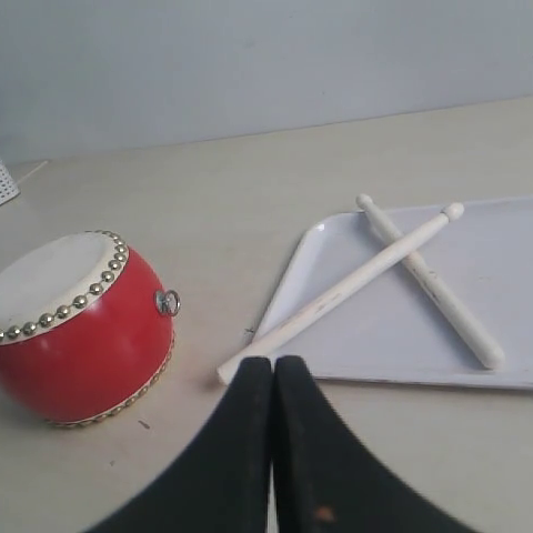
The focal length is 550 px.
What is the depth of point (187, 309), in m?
0.498
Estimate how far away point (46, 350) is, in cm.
36.5
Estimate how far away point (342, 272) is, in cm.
45.9
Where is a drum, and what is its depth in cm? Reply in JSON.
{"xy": [69, 328], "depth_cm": 36.6}
